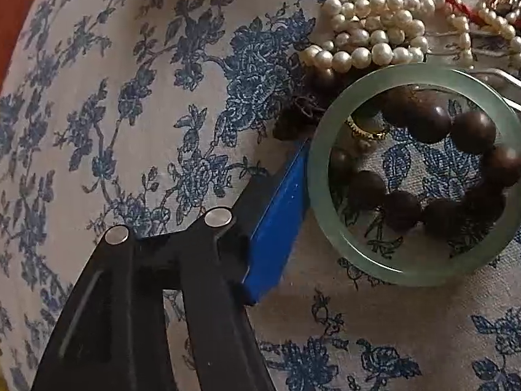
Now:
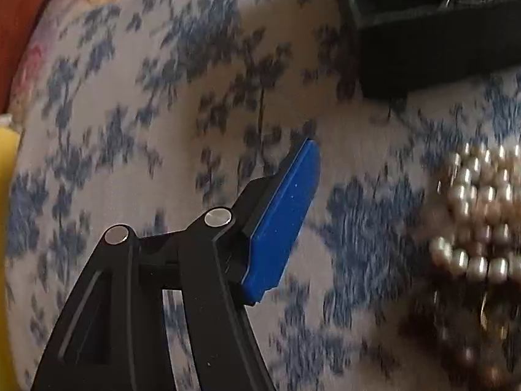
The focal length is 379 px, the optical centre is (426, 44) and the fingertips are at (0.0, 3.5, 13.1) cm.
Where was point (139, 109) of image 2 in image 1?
[100, 13]
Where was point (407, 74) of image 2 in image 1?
out of view
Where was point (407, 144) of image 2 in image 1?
out of view
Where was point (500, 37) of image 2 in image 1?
out of view
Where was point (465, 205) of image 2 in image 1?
[342, 14]
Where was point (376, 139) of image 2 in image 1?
out of view
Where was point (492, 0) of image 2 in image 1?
out of view
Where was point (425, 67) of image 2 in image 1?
out of view
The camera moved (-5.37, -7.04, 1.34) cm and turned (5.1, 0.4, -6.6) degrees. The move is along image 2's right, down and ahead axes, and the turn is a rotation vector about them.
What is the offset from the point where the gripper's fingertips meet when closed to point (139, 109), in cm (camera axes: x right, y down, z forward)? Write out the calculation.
Same point in image 1: (100, 13)
Lens distortion: too large to triangulate
Estimated depth ≈ 17.7 cm
Right of the camera ≈ -17.2 cm
Down from the camera ≈ 3.9 cm
Offset = (right, down, depth) - fingertips = (-17.2, 3.9, 17.7) - (0.0, 3.5, 13.1) = (-17.2, 0.4, 4.6) cm
If I closed now, would that point be between the fingertips? no
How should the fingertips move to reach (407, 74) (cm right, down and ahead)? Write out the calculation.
Same point in image 1: out of view, so can't triangulate
Estimated depth ≈ 19.0 cm
Right of the camera = (x - centre x) × depth / focal length = (407 - 426) × 19.0 / 379 = -1.0 cm
Down from the camera = (y - centre y) × depth / focal length = (74 - 44) × 19.0 / 379 = 1.5 cm
Offset = (right, down, depth) - fingertips = (-1.0, 1.5, 19.0) - (0.0, 3.5, 13.1) = (-1.0, -2.0, 5.9) cm
If I closed now, would that point be between the fingertips? no
